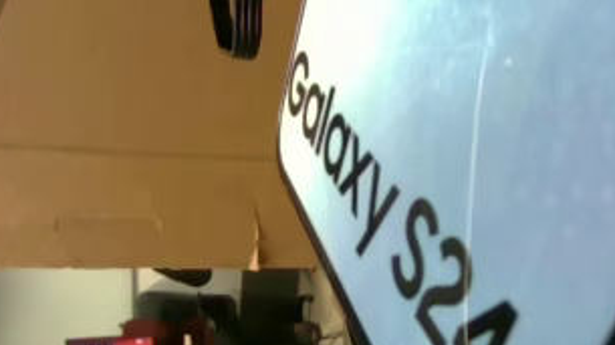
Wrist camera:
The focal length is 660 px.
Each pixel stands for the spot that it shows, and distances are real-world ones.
* **point-to-point distance pixel (7, 291)–pixel (166, 327):** 74.4 centimeters.
* **phone pixel:** (577, 107)
* **distance camera to pixel (265, 132):** 80.6 centimeters.
